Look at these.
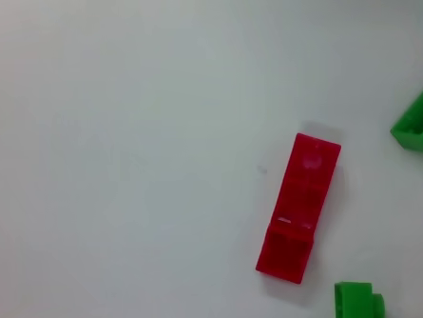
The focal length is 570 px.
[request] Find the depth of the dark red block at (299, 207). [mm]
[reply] 193 millimeters
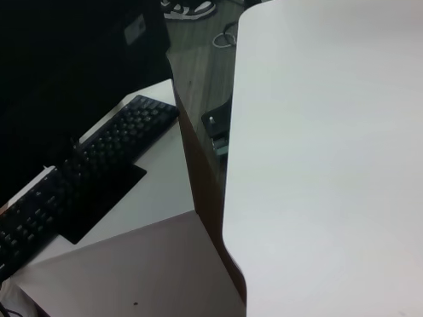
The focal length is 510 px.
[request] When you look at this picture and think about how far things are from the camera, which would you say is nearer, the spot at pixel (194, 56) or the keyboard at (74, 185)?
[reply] the keyboard at (74, 185)
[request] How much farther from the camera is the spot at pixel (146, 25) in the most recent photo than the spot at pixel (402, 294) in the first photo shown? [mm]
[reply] 633 millimeters
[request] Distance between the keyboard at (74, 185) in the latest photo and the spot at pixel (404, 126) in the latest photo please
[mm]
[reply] 547 millimeters
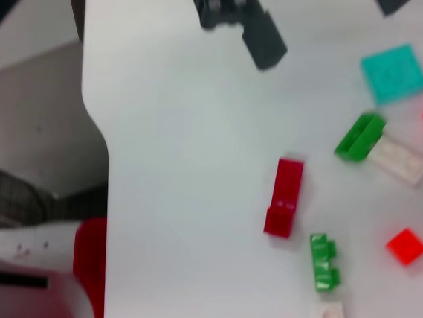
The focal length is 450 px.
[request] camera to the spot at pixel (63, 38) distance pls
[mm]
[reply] 630 millimeters
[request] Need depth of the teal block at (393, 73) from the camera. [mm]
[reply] 281 millimeters
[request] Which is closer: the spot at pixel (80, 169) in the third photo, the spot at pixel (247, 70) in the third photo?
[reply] the spot at pixel (247, 70) in the third photo
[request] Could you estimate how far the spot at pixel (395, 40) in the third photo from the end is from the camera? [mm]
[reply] 213 millimeters
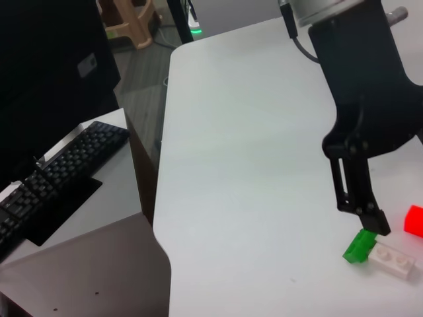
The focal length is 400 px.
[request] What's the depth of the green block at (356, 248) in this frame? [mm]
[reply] 325 millimeters
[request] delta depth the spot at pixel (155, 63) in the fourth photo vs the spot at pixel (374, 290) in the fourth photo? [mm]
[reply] 1866 millimeters
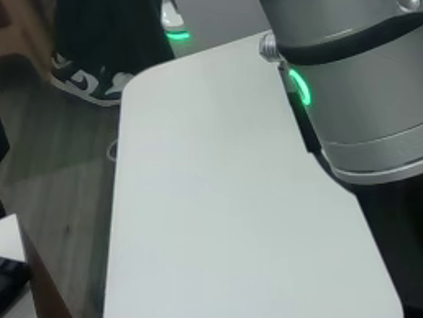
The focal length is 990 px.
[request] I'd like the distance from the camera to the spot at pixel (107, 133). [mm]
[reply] 2193 millimeters
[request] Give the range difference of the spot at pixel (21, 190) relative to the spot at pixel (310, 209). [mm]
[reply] 1556 millimeters
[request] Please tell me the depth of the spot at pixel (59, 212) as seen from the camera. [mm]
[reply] 2005 millimeters
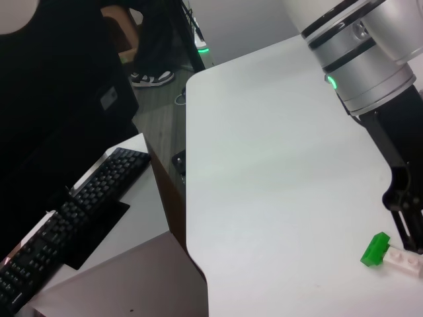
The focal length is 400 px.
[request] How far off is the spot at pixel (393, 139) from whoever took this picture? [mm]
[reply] 284 millimeters
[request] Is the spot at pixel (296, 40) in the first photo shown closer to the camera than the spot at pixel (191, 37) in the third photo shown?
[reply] yep
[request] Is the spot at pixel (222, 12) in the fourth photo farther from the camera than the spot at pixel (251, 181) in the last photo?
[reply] yep
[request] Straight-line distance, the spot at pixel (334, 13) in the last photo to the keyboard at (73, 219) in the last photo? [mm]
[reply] 721 millimeters
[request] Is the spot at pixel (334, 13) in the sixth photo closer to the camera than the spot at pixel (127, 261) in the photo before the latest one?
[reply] yep
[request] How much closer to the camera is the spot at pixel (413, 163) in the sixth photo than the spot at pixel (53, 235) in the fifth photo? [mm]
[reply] 1658 millimeters
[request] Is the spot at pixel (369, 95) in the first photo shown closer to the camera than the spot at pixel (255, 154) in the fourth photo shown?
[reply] yep
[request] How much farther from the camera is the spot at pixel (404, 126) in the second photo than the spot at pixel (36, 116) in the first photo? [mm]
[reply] 255 millimeters
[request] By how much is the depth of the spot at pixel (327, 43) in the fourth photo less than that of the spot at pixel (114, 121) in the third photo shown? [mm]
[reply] 101 millimeters
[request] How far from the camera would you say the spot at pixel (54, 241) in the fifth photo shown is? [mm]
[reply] 1925 millimeters
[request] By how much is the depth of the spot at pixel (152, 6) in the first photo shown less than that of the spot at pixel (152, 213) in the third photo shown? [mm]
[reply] 77 millimeters
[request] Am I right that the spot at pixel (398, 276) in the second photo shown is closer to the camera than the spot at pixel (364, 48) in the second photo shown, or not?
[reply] yep
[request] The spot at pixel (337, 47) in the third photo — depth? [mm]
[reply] 307 millimeters
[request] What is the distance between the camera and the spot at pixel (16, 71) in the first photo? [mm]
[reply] 220 millimeters
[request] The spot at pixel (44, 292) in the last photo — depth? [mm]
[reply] 779 millimeters
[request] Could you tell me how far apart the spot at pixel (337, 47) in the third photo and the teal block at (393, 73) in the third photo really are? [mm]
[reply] 44 millimeters
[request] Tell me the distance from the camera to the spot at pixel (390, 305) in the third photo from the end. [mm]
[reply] 302 millimeters
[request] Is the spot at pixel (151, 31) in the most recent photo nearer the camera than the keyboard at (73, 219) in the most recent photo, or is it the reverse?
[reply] the keyboard at (73, 219) in the most recent photo
